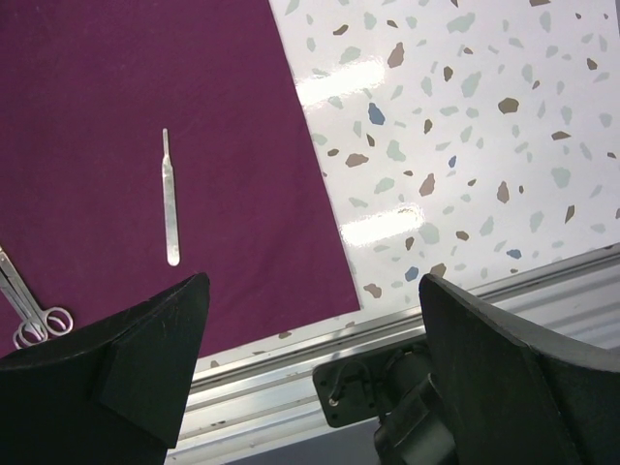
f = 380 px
- how much further forward from the fingertips to the scissors
Options: 8.8 cm | 2.3 cm | 5.7 cm | 3.7 cm
- 8.8 cm
- The scissors sideways from the fingers: how far?
Options: 26.9 cm left | 26.9 cm right
- 26.9 cm left
